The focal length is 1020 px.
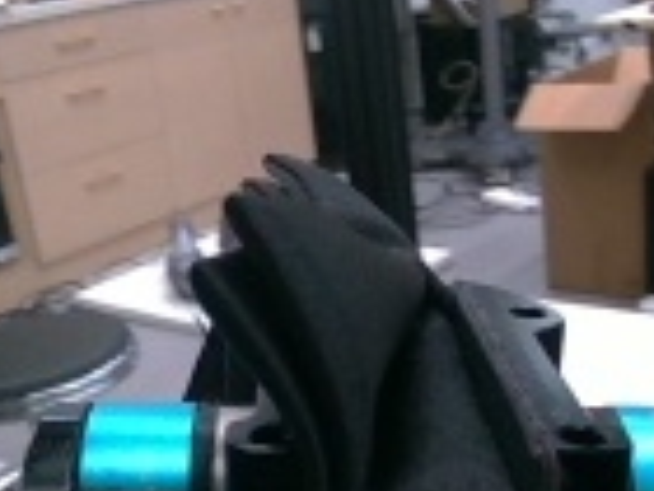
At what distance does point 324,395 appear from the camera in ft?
0.30

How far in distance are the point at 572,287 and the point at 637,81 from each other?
1.690 ft

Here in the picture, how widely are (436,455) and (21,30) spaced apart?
305.4cm

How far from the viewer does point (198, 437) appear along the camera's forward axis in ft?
0.30

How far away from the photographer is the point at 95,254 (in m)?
3.19

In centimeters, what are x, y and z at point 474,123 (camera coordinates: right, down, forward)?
(55.4, -45.5, 393.3)

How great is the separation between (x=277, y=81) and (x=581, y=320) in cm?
302.5

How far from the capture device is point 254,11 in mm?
3639

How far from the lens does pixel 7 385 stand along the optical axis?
1387 millimetres

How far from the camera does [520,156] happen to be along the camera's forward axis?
3810mm

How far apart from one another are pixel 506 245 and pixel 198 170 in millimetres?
1098

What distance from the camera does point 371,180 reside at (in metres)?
1.62

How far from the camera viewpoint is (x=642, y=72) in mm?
2405

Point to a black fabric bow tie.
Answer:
(394, 441)

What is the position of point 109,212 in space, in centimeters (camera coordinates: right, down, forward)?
(-69.4, -10.1, 322.3)
